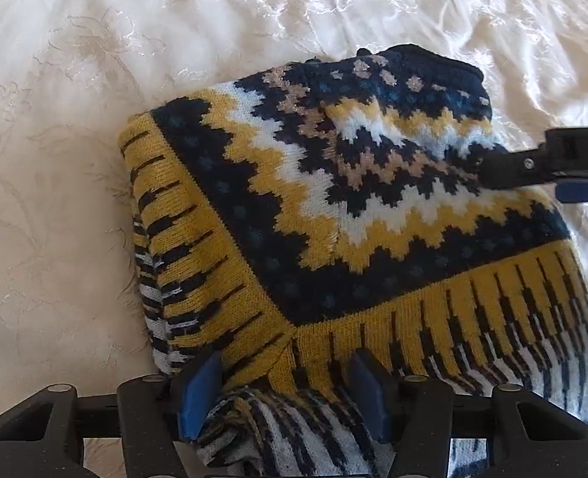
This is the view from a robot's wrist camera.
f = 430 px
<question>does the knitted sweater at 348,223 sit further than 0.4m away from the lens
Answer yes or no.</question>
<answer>no</answer>
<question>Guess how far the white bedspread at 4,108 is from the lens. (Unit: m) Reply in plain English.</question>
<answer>From the viewpoint of this photo, the white bedspread at 4,108 is 0.180m away.</answer>
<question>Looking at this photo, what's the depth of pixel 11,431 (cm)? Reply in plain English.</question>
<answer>Pixel 11,431 appears at a camera distance of 6.8cm.</answer>
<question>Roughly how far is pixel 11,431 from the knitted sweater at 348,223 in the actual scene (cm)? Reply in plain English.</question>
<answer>distance from pixel 11,431 to the knitted sweater at 348,223 is roughly 13.7cm</answer>
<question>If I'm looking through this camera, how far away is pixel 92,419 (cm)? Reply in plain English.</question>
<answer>From the viewpoint of this photo, pixel 92,419 is 8.3cm away.</answer>
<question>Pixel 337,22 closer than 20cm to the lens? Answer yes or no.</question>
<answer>no</answer>
